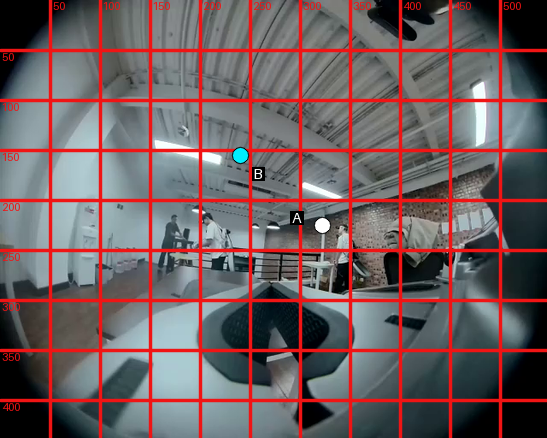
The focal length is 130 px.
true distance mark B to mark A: 3.70 metres
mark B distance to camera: 2.79 metres
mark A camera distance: 4.68 metres
